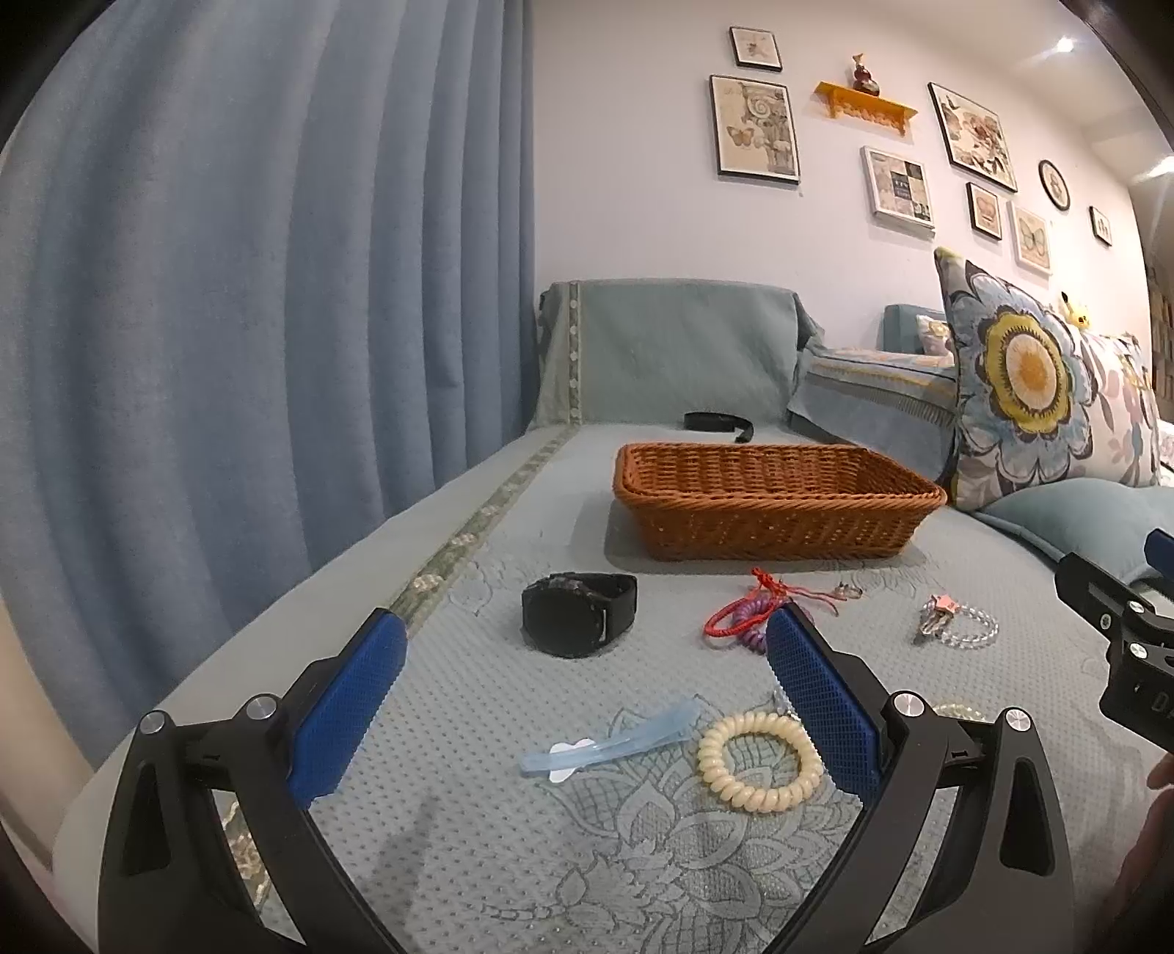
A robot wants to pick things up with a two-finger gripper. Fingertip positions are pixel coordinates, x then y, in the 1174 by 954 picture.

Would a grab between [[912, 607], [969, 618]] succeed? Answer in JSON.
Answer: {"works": true}

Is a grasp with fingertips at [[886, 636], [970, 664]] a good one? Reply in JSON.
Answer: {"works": false, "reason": "misses"}

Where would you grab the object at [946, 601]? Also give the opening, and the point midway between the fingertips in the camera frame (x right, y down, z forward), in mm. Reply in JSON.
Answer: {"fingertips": [[911, 613], [965, 630]], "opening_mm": 44, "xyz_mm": [234, 91, 224]}

